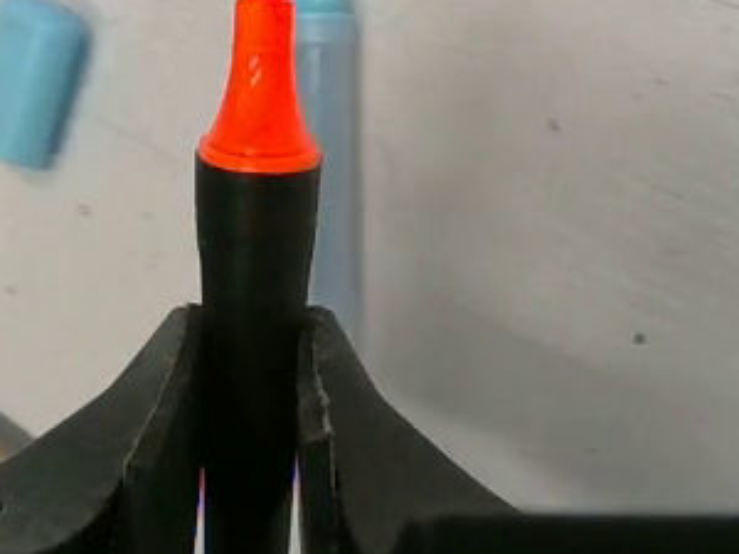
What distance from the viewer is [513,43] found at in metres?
0.189

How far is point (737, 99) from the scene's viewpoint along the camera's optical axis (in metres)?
0.173

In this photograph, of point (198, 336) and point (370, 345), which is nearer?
point (198, 336)

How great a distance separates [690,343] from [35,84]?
160 millimetres

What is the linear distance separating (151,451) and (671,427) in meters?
0.123

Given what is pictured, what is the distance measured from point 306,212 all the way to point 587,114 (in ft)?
0.257

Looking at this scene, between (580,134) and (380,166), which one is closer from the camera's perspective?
(580,134)

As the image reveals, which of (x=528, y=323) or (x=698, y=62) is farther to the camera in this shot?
(x=528, y=323)

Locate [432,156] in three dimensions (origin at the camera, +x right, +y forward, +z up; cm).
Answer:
(1.3, 20.1, 2.5)

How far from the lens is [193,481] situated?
0.114m

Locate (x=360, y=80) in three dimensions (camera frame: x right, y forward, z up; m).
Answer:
(-0.002, 0.206, 0.042)

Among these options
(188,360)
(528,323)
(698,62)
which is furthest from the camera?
(528,323)

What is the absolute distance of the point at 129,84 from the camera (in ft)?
0.773

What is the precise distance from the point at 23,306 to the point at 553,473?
0.151 m

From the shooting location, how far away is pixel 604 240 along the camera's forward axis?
0.613 feet

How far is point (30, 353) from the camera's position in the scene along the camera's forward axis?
265mm

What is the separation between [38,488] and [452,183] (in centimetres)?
13.3

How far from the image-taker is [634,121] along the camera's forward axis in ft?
0.594

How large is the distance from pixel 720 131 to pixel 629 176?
1.8 cm

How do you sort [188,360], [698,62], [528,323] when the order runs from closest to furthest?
1. [188,360]
2. [698,62]
3. [528,323]

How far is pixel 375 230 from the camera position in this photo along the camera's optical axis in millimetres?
209

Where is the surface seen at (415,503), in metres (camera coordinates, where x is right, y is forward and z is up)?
(0.004, 0.080, -0.018)

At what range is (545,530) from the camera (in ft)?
0.116
